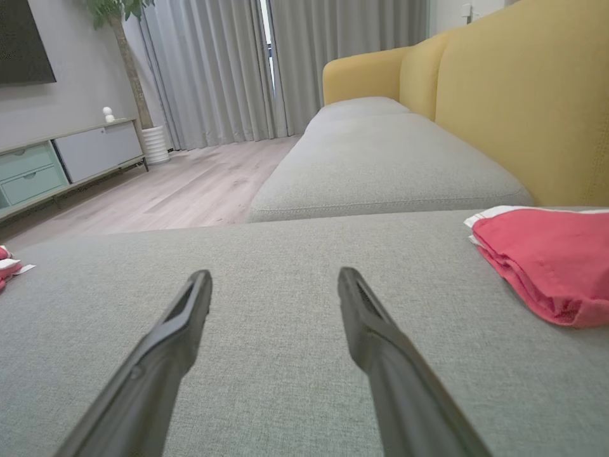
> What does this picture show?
A gripper's two fingers reach over a sofa seat in a living room, with fabric items lying to the sides and furniture in the background.
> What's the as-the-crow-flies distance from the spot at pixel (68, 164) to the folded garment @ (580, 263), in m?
around 2.70 m
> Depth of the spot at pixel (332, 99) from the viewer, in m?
around 2.78 m
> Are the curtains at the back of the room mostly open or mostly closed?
Closed
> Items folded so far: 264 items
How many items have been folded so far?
So far, 264 items have been folded.
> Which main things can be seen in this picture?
Sofa, red cloth, gripper fingers, curtains, potted plant, cabinet, screen
